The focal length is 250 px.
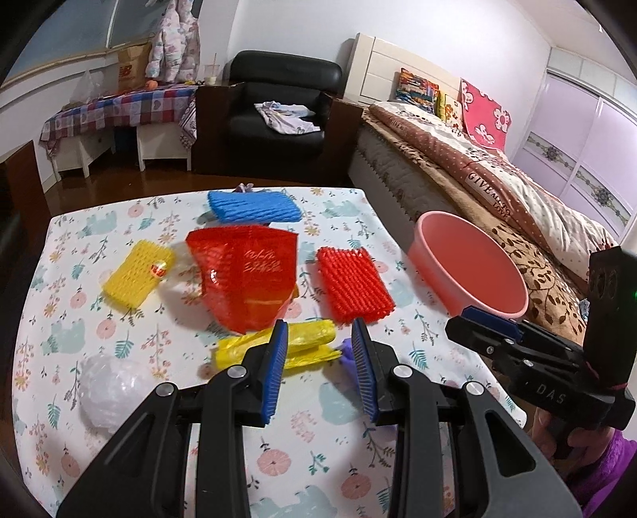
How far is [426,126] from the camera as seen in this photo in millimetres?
915

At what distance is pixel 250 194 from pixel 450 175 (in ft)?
2.34

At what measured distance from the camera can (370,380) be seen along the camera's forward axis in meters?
0.08

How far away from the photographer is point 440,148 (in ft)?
2.39

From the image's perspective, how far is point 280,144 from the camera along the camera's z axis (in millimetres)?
1169

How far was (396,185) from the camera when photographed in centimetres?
91.6

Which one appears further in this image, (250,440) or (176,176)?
(176,176)

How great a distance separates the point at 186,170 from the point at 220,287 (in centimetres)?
146.1

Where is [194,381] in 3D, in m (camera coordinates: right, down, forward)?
(-0.096, 0.091, 0.155)

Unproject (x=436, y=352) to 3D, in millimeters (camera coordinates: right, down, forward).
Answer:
(122, 93, 222)

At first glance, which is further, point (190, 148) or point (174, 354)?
point (190, 148)

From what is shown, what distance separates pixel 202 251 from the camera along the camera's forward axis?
17.4 cm

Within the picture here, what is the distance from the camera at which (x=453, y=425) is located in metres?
0.06

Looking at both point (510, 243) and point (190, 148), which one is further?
point (190, 148)

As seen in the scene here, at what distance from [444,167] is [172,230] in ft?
2.65

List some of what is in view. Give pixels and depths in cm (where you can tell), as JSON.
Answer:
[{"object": "black armchair", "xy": [279, 107], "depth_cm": 122.0}, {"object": "yellow foam net", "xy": [133, 275]}, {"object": "red foam net", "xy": [354, 284]}, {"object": "bed", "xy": [498, 167], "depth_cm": 59.4}, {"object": "clear plastic ball", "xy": [114, 387]}, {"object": "red mesh bag", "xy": [247, 275]}]

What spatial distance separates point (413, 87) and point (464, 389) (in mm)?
2032

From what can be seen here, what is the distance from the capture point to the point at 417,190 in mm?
788
